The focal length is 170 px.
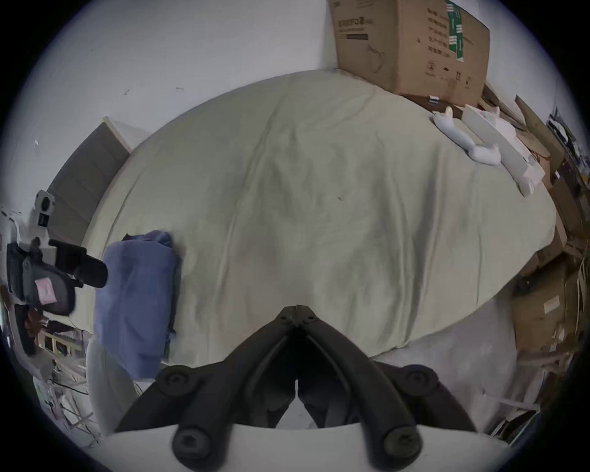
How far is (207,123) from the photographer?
46.8 centimetres

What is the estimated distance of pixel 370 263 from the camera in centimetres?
16.8

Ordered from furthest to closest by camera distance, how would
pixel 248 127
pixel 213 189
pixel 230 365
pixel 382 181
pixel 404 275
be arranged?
pixel 248 127 > pixel 213 189 > pixel 382 181 > pixel 404 275 > pixel 230 365

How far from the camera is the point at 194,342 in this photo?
0.162m

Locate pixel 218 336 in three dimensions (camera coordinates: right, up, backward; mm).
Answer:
(-85, -111, -162)

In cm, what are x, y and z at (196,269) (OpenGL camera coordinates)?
(-13.0, -4.4, -20.5)

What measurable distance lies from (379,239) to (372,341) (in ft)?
0.351

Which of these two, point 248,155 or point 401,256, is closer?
point 401,256

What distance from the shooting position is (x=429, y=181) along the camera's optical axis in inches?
7.84

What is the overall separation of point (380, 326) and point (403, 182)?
0.614 feet

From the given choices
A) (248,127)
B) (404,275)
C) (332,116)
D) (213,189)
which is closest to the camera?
(404,275)

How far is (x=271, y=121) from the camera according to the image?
0.355 m

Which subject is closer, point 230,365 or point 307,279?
point 230,365

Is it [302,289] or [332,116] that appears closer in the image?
[302,289]

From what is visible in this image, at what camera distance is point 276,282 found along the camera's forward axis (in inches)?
7.04

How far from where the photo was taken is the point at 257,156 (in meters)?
0.287

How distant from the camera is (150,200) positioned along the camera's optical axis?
317 mm

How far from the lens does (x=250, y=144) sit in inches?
12.44

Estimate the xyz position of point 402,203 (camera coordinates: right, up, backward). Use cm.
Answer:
(13.6, 4.2, -19.2)

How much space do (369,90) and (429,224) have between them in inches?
20.53

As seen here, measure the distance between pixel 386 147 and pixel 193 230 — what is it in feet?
1.124

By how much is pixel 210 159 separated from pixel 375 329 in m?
0.407

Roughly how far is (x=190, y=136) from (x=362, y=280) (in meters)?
0.627
